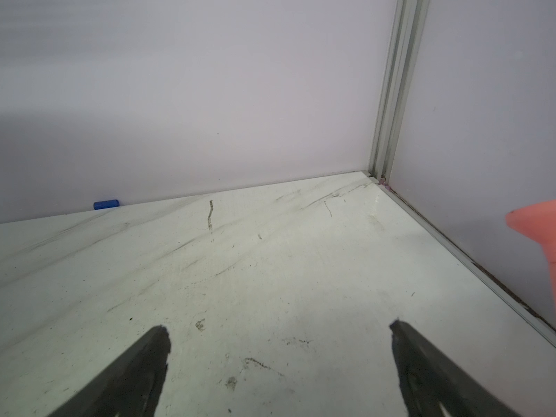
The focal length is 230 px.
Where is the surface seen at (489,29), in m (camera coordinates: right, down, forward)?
(0.238, -0.188, 0.258)

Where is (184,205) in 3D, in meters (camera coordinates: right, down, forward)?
(-0.146, -0.006, 0.368)

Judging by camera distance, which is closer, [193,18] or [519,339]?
[519,339]

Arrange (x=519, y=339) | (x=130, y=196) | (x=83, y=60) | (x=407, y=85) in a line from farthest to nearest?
1. (x=130, y=196)
2. (x=407, y=85)
3. (x=83, y=60)
4. (x=519, y=339)

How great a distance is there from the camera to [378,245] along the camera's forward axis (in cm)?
28.6

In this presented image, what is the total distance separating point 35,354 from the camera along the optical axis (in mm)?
199

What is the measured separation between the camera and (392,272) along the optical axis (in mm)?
254

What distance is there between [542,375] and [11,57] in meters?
0.606

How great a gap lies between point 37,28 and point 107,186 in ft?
0.667

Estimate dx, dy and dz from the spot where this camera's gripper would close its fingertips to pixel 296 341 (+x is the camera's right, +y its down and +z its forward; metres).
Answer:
(0.017, 0.057, 0.106)

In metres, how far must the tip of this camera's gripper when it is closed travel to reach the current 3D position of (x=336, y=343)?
0.129

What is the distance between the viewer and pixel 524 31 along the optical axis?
23.0 centimetres

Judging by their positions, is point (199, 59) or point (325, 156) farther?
point (325, 156)

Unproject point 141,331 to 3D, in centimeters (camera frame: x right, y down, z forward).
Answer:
(-12.2, 10.2, 21.2)

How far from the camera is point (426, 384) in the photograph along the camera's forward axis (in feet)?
0.244

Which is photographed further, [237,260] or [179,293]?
[237,260]

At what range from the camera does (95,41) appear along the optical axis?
0.290 meters

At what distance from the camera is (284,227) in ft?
1.042

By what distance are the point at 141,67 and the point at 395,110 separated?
0.402 metres

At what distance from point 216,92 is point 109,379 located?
35.4 cm

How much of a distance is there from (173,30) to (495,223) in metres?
0.466

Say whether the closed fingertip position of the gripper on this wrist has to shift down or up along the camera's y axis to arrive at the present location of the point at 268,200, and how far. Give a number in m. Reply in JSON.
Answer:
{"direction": "up", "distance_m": 0.060}

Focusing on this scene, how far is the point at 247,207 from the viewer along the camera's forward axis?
0.357m

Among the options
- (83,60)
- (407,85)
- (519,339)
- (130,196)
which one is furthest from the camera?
(130,196)

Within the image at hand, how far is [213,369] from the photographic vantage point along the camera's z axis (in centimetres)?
18.6

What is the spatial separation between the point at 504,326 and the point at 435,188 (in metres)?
0.209

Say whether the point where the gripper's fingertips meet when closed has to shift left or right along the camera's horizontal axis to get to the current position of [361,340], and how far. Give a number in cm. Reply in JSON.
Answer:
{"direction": "right", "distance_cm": 7.2}
